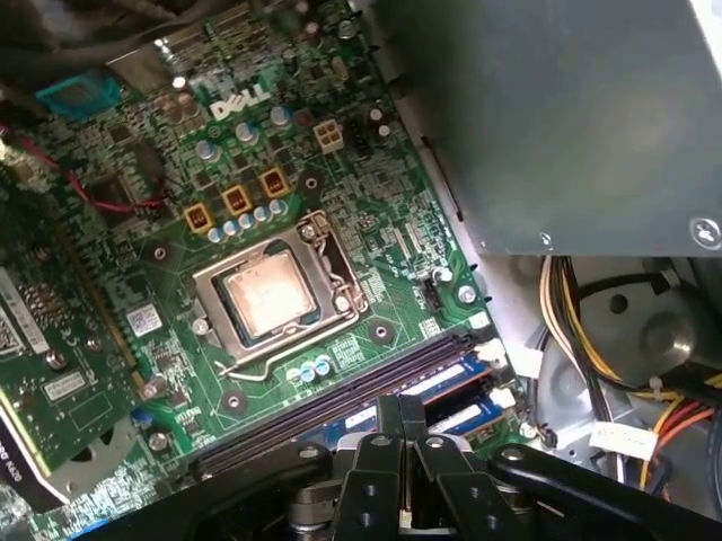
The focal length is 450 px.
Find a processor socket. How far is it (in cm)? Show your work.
Pixel: (287, 292)
Edge pixels: (210, 328), (347, 261)
Size in the image = sqrt((347 - 210)^2 + (328 - 261)^2) = 153 px
Real size ≈ 6.8 cm
Distance = focal length * real size / size in the image = 450 * 6.8 / 153 = 20.0 cm
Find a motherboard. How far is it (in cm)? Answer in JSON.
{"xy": [234, 265], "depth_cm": 19.6}
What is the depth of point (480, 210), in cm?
18.7
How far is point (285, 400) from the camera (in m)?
0.205
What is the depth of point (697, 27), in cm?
6.5
